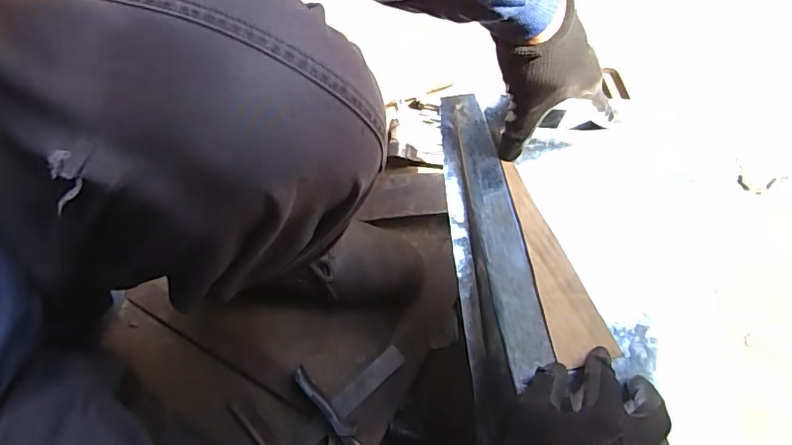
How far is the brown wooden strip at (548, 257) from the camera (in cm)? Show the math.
Edge pixels: (506, 162), (611, 357)
Physical span ≈ 19.7 cm
Apparent span = √((611 - 506)² + (357 - 162)²) = 221 px
Focal length ≈ 500 px
Depth = focal length × physical span / apparent span = 500 × 19.7 / 221 = 44.6 cm
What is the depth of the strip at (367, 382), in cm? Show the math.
Edge pixels: (336, 411), (399, 351)
Physical span ≈ 11.3 cm
Apparent span = √((399 - 336)² + (411 - 351)²) = 87 px
Depth = focal length × physical span / apparent span = 500 × 11.3 / 87 = 64.9 cm
